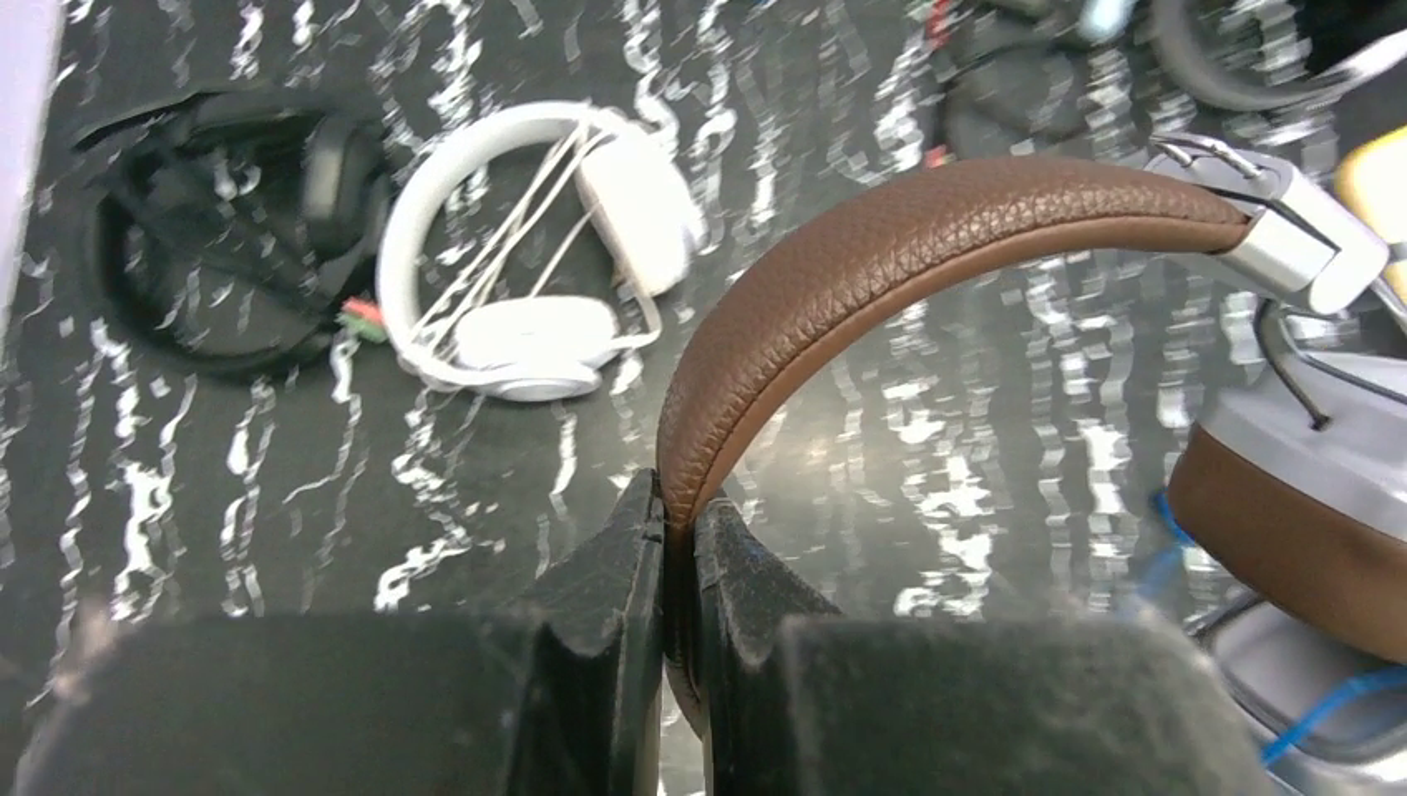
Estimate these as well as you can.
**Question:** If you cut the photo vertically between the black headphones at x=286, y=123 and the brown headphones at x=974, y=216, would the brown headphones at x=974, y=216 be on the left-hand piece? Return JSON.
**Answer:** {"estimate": "no"}

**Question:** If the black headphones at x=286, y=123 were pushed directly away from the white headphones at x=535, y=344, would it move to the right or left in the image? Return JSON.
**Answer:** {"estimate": "left"}

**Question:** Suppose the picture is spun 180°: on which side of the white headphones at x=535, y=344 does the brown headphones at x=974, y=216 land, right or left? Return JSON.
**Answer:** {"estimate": "left"}

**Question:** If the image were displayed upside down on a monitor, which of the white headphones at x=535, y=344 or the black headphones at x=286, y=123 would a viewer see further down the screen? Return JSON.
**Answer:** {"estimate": "the black headphones"}

